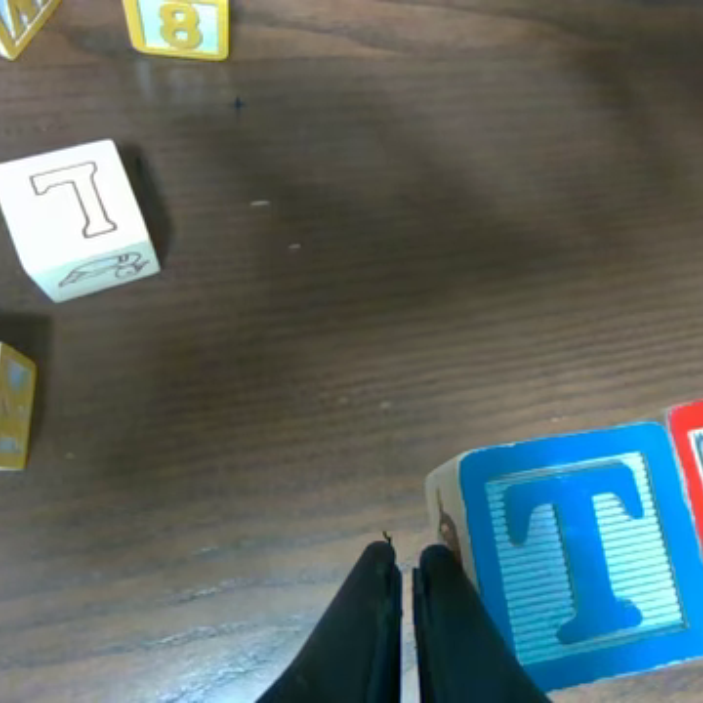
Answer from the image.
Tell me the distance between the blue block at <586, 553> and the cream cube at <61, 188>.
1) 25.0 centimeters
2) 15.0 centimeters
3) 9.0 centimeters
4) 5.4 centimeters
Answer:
2
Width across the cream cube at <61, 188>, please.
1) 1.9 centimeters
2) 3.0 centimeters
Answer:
2
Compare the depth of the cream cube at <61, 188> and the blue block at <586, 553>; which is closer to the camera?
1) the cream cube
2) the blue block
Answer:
2
